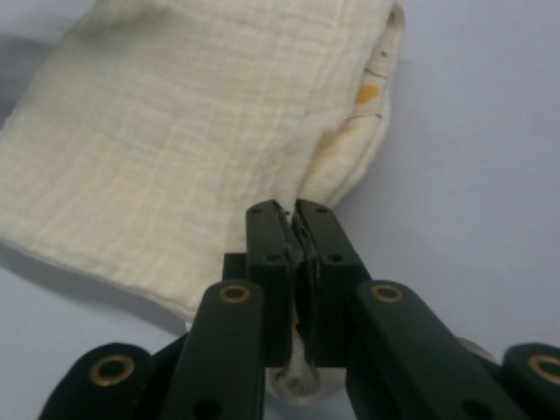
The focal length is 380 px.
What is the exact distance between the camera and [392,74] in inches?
6.49

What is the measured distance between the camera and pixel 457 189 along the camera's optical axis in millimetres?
141

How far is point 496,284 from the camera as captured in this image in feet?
0.41

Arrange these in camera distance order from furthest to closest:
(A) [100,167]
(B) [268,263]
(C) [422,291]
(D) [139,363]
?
1. (A) [100,167]
2. (C) [422,291]
3. (B) [268,263]
4. (D) [139,363]

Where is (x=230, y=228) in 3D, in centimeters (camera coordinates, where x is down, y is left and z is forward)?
(0.6, 1.7, 12.7)

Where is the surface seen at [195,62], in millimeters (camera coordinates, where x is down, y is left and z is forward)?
(-73, 42, 184)

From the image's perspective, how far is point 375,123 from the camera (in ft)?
0.48

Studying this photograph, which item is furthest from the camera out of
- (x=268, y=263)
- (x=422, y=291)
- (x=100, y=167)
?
(x=100, y=167)

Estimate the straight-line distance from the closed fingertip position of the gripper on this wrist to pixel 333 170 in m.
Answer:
0.03

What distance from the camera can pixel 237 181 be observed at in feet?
0.48

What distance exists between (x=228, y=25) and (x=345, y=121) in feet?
0.29

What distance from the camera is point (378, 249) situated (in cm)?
13.4

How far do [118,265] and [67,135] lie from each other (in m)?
0.09

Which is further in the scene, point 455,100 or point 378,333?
point 455,100

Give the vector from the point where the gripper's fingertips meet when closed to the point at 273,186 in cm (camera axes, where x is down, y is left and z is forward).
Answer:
(-1.5, 0.3, 1.8)

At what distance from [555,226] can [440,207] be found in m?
0.04

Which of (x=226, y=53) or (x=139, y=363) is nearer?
(x=139, y=363)

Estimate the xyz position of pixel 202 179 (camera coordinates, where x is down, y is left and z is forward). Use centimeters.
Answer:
(-1.3, 3.2, 15.4)

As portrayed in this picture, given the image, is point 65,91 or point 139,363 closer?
point 139,363

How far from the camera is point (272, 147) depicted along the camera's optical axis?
0.15m

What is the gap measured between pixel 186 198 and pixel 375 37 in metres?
0.11

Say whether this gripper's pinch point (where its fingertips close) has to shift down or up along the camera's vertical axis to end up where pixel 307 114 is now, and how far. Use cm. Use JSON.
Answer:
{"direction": "up", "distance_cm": 4.6}

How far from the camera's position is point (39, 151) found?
0.555 feet

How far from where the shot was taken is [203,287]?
0.11 m

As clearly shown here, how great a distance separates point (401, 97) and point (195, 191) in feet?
0.31

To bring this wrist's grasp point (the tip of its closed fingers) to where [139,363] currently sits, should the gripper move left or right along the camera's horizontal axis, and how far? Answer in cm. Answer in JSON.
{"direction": "left", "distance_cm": 2.2}

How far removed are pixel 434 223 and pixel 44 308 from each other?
146 mm
